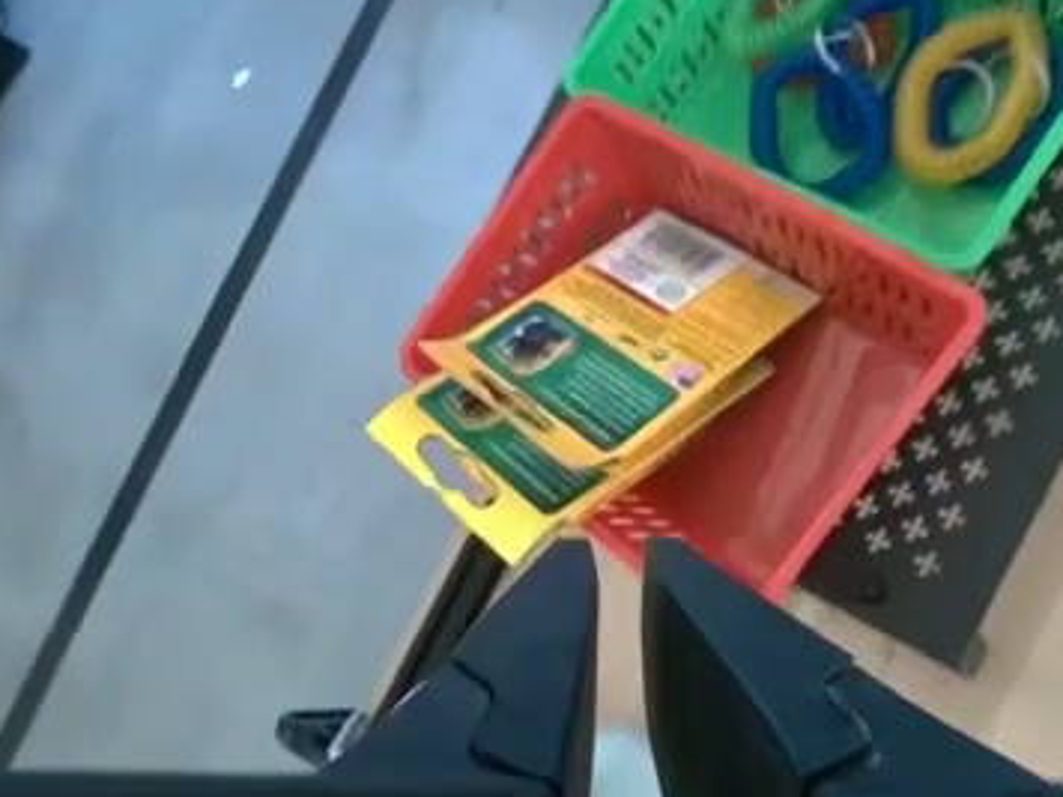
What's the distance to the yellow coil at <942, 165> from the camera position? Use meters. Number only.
0.306

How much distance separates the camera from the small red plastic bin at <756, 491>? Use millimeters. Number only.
321

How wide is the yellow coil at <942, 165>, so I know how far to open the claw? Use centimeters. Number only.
4.2

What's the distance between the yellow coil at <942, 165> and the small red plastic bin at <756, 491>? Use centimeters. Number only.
11.9

